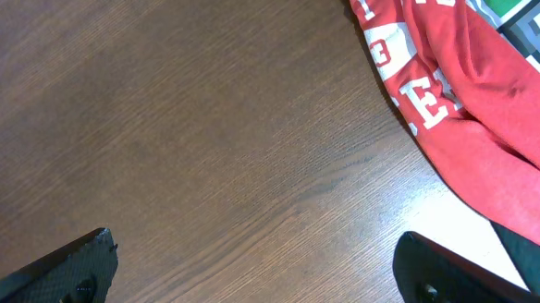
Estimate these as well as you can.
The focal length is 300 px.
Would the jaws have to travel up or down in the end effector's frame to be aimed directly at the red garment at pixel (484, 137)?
Down.
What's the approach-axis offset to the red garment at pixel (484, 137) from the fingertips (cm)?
19.9 centimeters.
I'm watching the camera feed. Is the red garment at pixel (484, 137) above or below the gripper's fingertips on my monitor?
Above.
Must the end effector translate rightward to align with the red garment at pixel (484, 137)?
Yes.
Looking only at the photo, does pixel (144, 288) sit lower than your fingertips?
Yes.
